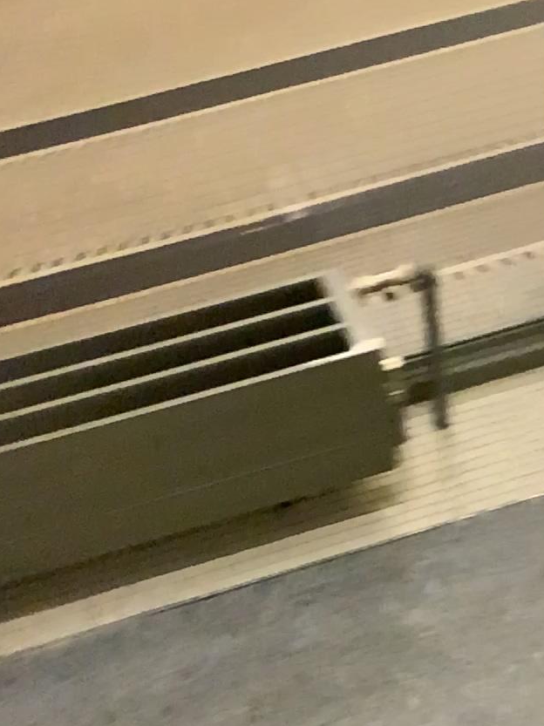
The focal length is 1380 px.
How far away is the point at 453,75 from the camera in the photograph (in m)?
2.96

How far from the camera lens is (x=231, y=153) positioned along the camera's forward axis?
2.85 m

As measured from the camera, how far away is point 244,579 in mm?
1868

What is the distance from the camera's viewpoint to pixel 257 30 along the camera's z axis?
328 centimetres

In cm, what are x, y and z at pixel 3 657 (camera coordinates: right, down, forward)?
(-35, 39, 183)

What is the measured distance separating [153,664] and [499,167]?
1.28 metres

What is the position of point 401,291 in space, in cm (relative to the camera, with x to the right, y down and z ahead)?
(20, -11, 216)

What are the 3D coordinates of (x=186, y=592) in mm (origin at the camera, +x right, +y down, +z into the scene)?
(-117, 310, 1870)

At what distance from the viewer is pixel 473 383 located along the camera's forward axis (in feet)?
6.99

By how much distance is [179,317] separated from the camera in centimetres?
199

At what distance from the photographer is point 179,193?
2.75 metres

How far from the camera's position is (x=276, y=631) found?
1786 millimetres

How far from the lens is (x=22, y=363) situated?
187cm
